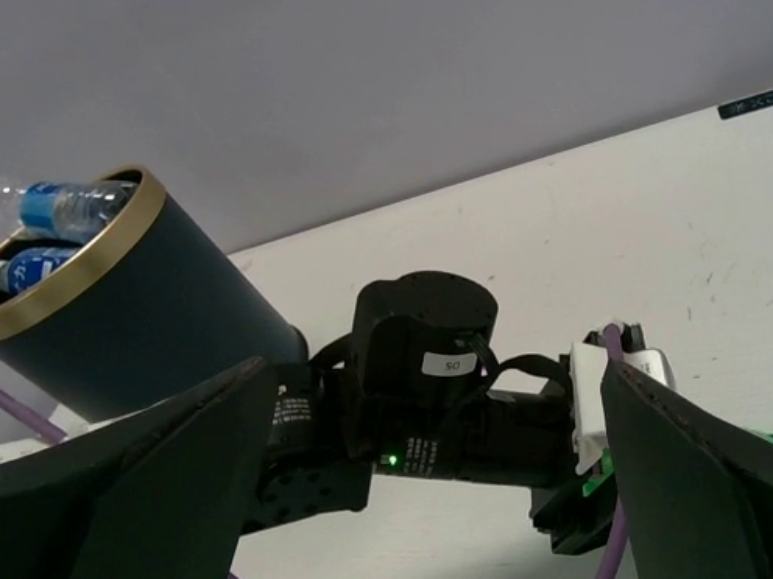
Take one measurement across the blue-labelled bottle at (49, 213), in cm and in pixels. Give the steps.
Actual span ≈ 5.3 cm
Edges: (48, 182), (50, 237)
Apparent span = √((50 - 48)² + (237 - 182)²) = 55 px
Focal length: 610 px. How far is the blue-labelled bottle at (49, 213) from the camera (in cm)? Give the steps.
Depth = focal length × actual span / apparent span = 610 × 5.3 / 55 = 58.8 cm
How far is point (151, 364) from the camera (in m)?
0.568
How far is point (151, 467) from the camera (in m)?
0.092
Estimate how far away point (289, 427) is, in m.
0.306
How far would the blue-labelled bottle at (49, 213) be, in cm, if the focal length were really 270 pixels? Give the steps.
Depth = focal length × actual span / apparent span = 270 × 5.3 / 55 = 26.0 cm
